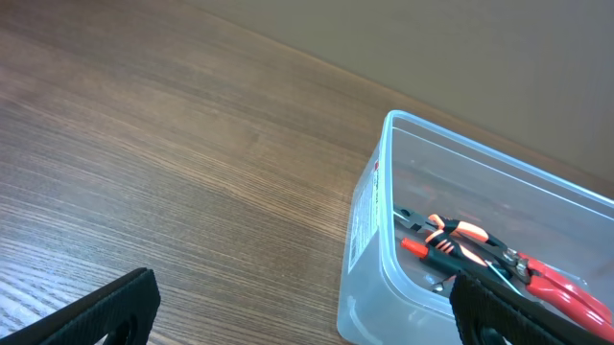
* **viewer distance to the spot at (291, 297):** 23cm
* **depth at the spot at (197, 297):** 21cm
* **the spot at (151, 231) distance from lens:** 23cm
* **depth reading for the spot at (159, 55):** 40cm
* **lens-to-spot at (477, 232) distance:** 33cm
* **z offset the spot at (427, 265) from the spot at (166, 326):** 10cm
